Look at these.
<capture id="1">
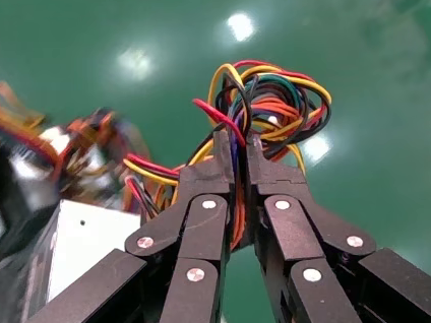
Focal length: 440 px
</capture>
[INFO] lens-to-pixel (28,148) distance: 14.9 inches
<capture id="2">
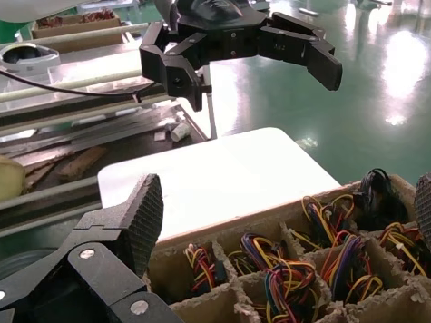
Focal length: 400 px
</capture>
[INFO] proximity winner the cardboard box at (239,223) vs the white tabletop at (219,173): the cardboard box
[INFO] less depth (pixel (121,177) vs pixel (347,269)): pixel (347,269)
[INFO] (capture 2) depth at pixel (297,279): 17.6 inches
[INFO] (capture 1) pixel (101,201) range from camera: 15.5 inches
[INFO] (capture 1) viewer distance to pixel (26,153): 15.0 inches
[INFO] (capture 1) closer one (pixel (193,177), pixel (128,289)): pixel (128,289)
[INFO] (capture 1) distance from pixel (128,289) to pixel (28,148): 12.7 inches
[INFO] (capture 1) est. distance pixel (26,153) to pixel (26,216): 2.1 inches
